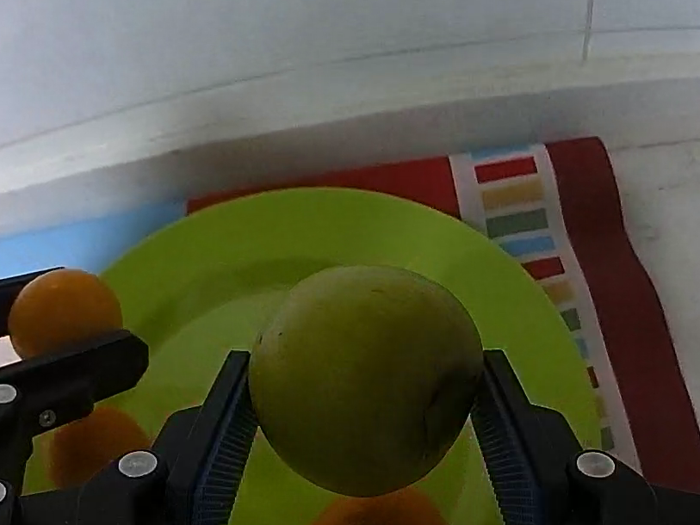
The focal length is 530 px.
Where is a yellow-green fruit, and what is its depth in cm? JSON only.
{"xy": [364, 371], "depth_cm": 9.0}
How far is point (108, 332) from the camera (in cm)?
13.6
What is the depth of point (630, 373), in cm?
17.2
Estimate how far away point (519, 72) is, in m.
0.231
